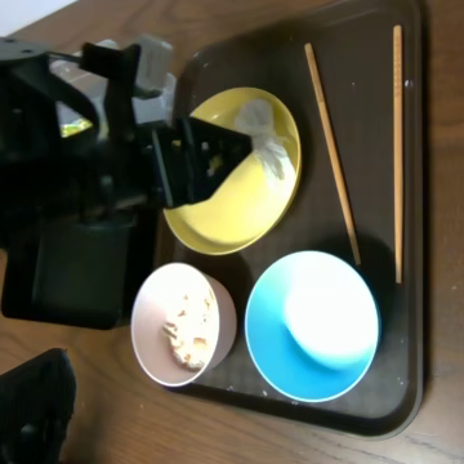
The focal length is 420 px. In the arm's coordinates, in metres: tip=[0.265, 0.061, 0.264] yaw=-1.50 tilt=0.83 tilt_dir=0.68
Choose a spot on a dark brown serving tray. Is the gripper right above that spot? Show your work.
Dark brown serving tray: at (257, 59)
Spot straight below the gripper: (459, 343)
Error right in the image ≈ -0.185 m
Error up in the image ≈ 0.305 m
Image right, in the arm's axes = (cos(yaw), sin(yaw)) = (cos(-1.50), sin(-1.50)) = (0.071, -0.997)
Image up, in the arm's axes = (-sin(yaw), cos(yaw)) = (0.997, 0.071)
Move = error right × image right + error up × image up = -0.185 × (0.071, -0.997) + 0.305 × (0.997, 0.071) = (0.291, 0.206) m
Target = tip + move = (0.265, 0.061) + (0.291, 0.206) = (0.556, 0.267) m
Length of the move = √(0.291² + 0.206²) = 0.357 m
Lined up (within 0.02 m)? 0.357 ≥ 0.02, so no
